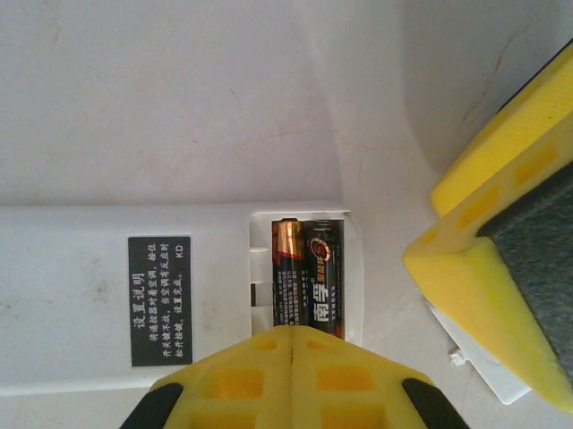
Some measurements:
How far from the camera would you say the remote control at pixel (64, 268) is?

Depth: 3.8 inches.

camera to the surface at (11, 228) distance pls

3.8 inches from the camera.

how much further back is the surface at (382, 343) compared to the surface at (383, 378)

2.4 inches farther.

Judging by depth only, is the surface at (245, 356) nearer to the viewer than the surface at (305, 138)? Write 1 for yes and 0 for no.

1

The surface at (319, 63) — depth?

Maybe 4.7 inches.

Need depth of the surface at (427, 72) from the camera.

It's roughly 4.8 inches from the lens.

